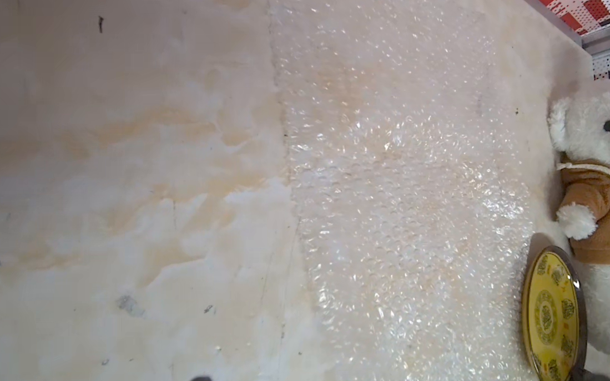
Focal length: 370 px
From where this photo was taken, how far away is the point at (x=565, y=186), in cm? About 43.3 centimetres from the camera.
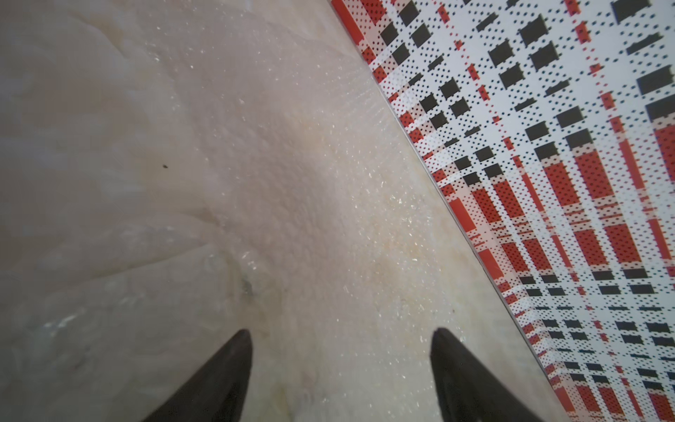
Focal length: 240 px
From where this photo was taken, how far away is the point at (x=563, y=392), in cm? About 52.4 centimetres from the camera.
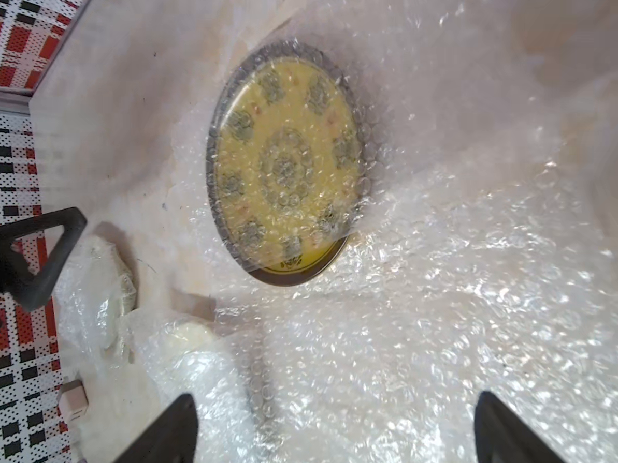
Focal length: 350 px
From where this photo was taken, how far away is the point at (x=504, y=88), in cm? About 16.0 centimetres from the camera.
